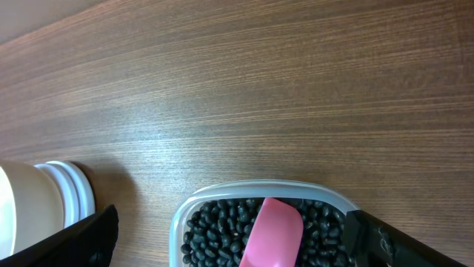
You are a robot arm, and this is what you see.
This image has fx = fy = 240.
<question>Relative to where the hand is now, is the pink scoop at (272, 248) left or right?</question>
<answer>Confirmed: right.</answer>
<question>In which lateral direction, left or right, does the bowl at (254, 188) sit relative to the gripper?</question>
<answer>My answer: right.</answer>
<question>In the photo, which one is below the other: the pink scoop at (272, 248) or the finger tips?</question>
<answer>In the photo, the pink scoop at (272, 248) is below the finger tips.</answer>
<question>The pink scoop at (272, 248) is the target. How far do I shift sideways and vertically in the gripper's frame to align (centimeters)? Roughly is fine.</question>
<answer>Move the gripper 3 centimeters to the right and 7 centimeters down.</answer>
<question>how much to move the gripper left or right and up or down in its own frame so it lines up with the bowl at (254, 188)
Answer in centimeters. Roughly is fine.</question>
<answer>Aligning the claw with the bowl at (254, 188) in the end effector's frame takes 1 centimeter to the right and 5 centimeters down.</answer>
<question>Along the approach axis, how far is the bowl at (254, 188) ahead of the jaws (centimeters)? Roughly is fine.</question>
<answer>I'd say 8 centimeters.</answer>
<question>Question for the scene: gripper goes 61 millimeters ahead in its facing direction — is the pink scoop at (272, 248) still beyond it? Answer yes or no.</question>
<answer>No.</answer>
